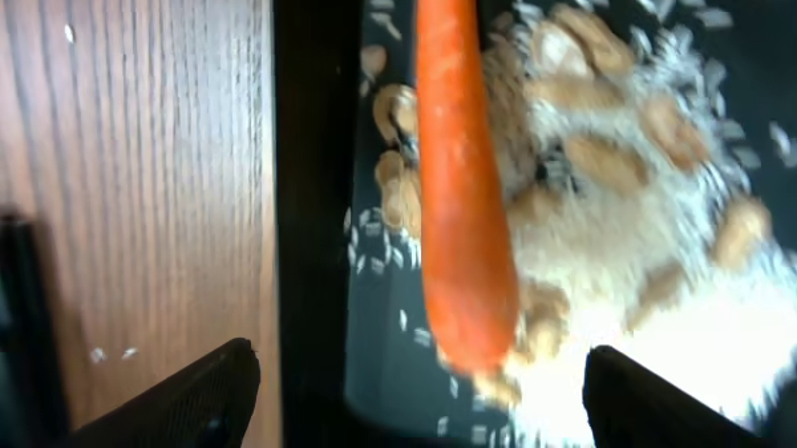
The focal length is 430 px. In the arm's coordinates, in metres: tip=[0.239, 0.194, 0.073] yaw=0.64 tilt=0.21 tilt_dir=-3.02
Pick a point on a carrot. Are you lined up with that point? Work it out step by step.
Carrot: pixel (466, 267)
Going straight down, the gripper lands at: (443, 276)
Gap right in the image ≈ 0.007 m
Gap up in the image ≈ 0.002 m
Image right, in the arm's axes = (cos(yaw), sin(yaw)) = (cos(0.64), sin(0.64)) = (0.802, 0.597)
Image up, in the arm's axes = (-sin(yaw), cos(yaw)) = (-0.597, 0.802)
Move = gap right · image right + gap up · image up = 0.007 · (0.802, 0.597) + 0.002 · (-0.597, 0.802) = (0.004, 0.006) m
Goal = tip + move = (0.239, 0.194) + (0.004, 0.006) = (0.243, 0.200) m
Length of the move = √(0.004² + 0.006²) = 0.007 m
Lined up (within 0.02 m)? 0.007 < 0.02, so yes
